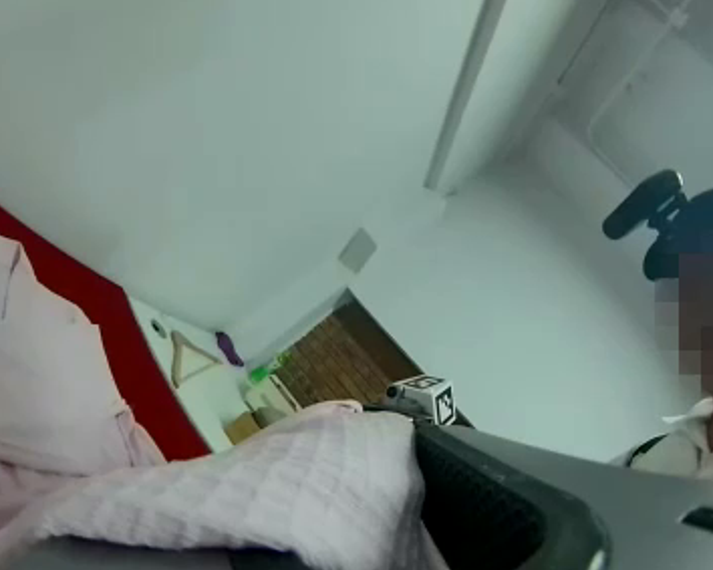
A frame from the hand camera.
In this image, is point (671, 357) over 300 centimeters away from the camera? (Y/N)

N

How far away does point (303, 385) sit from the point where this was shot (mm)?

1638 millimeters

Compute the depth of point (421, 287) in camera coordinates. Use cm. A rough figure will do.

166 centimeters

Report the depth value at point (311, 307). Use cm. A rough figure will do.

158 centimeters

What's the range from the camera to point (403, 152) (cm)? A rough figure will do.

124 centimeters

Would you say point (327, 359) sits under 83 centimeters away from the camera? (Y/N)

N

